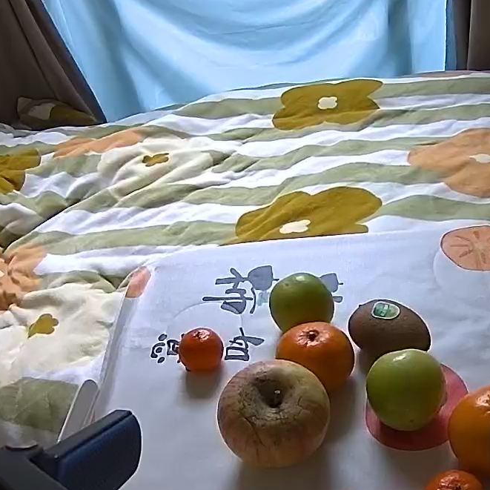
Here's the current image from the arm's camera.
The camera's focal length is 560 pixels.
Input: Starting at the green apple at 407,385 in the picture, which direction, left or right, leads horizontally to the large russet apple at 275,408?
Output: left
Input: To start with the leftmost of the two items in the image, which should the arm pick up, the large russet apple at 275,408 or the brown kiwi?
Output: the large russet apple
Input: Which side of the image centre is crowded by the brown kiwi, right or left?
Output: right
